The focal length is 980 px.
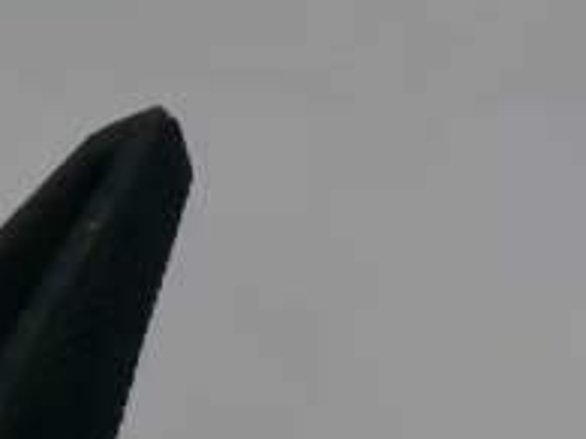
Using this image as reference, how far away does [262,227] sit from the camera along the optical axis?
0.996ft

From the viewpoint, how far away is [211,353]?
0.273 meters

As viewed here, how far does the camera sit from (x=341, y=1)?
15.14 inches

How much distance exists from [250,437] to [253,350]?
0.027 meters

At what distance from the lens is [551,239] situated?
29.5cm

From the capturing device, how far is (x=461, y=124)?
1.089 feet

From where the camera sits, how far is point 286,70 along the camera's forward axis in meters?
0.355

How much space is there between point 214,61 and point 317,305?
0.382 feet

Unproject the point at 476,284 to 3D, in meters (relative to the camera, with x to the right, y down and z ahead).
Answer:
(0.054, 0.019, 0.284)

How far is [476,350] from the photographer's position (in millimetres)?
268

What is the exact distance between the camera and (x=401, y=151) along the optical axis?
32.5 cm

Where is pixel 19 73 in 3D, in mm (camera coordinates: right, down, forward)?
(-91, -50, 357)

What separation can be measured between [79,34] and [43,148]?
0.200 feet

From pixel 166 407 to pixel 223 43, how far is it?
0.154 m

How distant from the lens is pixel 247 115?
1.113 ft

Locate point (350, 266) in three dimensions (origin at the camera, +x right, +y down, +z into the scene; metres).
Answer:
(0.018, 0.014, 0.291)
